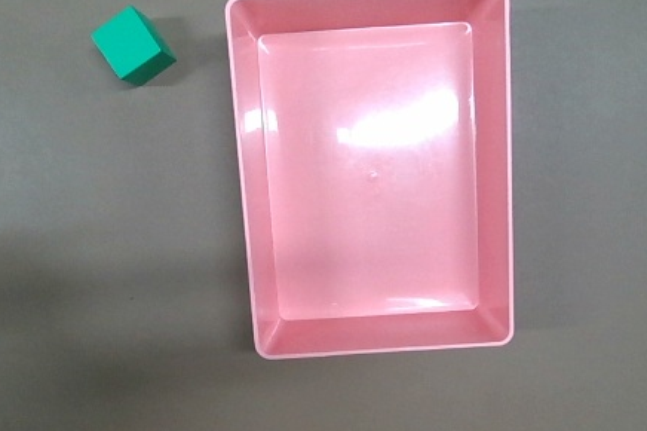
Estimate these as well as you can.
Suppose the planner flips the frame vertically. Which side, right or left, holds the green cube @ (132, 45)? left
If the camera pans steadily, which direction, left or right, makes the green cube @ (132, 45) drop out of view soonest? right
